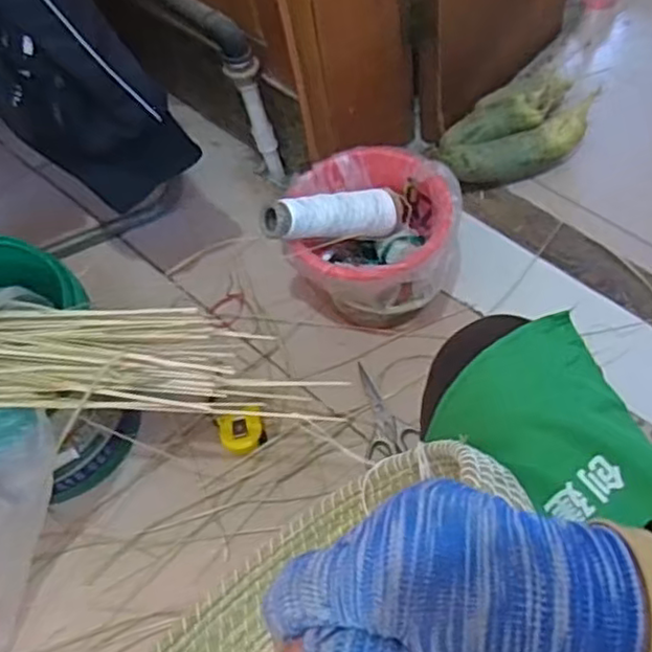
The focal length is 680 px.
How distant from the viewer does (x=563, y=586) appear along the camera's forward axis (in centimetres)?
22.4

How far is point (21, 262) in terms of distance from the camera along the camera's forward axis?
835 millimetres

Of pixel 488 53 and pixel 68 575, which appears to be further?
pixel 488 53

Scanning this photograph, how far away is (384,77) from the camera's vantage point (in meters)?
1.020

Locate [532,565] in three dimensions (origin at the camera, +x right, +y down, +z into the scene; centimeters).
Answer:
(7.1, 8.3, 22.8)

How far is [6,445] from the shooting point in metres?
0.732

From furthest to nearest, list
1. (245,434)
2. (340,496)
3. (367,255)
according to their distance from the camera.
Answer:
(367,255) > (245,434) > (340,496)

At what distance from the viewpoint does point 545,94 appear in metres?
1.090

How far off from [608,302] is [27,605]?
865mm

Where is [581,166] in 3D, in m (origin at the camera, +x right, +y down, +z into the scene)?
(0.523, -0.326, 1.328)

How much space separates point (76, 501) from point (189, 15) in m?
0.690

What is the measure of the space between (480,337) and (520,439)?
0.382 ft

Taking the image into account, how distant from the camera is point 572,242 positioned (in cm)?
104.2

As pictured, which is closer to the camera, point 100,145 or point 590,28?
point 100,145

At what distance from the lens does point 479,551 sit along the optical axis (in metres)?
0.224

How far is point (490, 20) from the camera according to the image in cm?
109.2

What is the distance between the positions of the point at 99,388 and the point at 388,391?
399mm

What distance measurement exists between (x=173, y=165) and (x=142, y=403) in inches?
13.14

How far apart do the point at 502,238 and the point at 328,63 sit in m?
0.381

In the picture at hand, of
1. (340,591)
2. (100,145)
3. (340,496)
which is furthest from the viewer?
(100,145)

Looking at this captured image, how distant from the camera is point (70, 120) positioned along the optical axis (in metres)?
0.798

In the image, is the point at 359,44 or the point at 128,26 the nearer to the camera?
the point at 359,44

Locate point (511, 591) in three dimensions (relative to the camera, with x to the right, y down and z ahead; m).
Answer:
(0.061, 0.087, 0.218)
